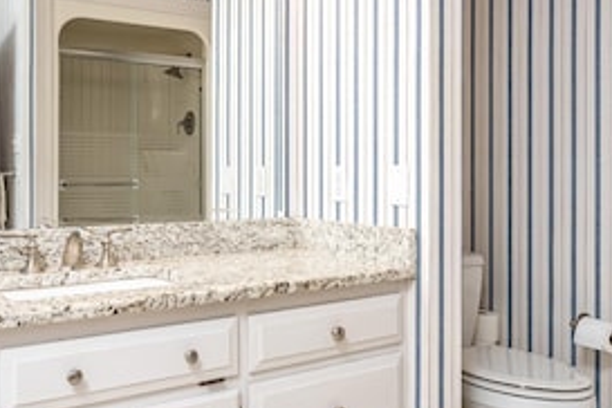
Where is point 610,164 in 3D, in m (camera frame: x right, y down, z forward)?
(1.06, -0.14, 2.50)

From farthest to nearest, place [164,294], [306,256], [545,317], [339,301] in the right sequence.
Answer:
[545,317] > [306,256] > [339,301] > [164,294]

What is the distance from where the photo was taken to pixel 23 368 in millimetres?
1354

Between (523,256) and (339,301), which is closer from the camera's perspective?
(339,301)

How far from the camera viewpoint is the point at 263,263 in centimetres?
204

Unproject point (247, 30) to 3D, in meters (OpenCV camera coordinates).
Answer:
(-0.21, -0.60, 2.34)

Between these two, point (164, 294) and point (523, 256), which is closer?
point (164, 294)

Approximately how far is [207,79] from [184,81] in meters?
0.08

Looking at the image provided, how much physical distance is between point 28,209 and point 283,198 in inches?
34.4

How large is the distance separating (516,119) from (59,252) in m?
1.84

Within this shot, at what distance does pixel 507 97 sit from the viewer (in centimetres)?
285

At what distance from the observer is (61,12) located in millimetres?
1947

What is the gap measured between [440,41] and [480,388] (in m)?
1.10

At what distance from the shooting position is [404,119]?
199 centimetres

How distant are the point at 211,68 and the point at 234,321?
97cm

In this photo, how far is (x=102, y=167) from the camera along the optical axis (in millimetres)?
2049

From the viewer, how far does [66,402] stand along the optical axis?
4.65 ft

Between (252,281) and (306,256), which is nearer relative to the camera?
(252,281)

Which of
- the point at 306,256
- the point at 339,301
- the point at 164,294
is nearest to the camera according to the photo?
the point at 164,294

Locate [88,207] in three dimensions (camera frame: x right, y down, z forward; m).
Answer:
(-0.65, 0.01, 2.02)

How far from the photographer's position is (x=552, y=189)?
270 cm

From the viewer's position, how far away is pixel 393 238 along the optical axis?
2.02 meters

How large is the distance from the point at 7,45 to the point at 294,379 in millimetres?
1190
